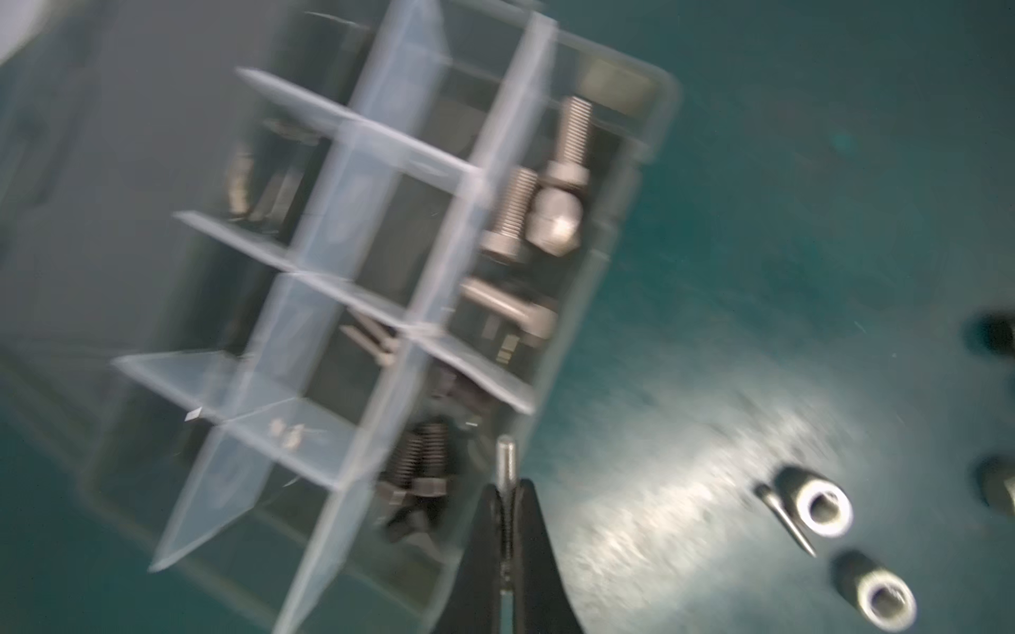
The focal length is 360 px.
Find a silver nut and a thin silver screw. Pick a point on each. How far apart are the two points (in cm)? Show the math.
Silver nut: at (555, 218), depth ~ 15.8 cm
Thin silver screw: at (533, 318), depth ~ 18.0 cm
Difference in the image plane ~ 4.2 cm
Depth difference = 18.0 - 15.8 = 2.2 cm
Total distance = sqrt(difference in the image plane**2 + depth difference**2) = sqrt(4.2**2 + 2.2**2) = 4.7 cm
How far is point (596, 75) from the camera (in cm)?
17.2
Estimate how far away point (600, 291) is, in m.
0.201
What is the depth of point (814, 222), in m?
0.190
